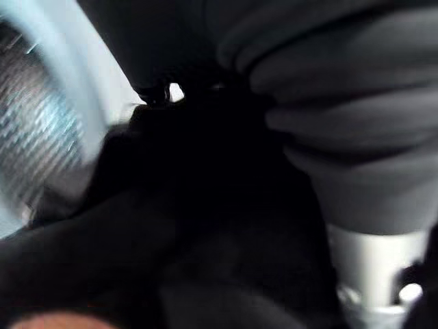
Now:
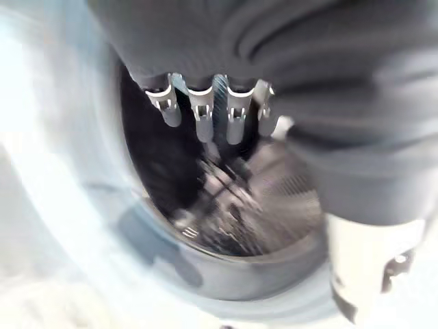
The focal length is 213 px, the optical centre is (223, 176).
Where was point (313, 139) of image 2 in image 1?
on the gripper
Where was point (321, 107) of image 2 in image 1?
on the gripper
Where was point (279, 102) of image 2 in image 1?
on the gripper
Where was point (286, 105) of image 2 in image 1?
on the gripper
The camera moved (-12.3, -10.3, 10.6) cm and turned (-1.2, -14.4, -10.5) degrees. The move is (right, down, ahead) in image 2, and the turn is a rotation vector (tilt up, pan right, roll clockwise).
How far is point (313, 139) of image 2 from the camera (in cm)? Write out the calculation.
Same point in image 1: it moves with the camera, so can't triangulate
Estimated depth ≈ 6.6 cm
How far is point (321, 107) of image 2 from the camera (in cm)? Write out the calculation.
Same point in image 1: it moves with the camera, so can't triangulate
Estimated depth ≈ 5.8 cm
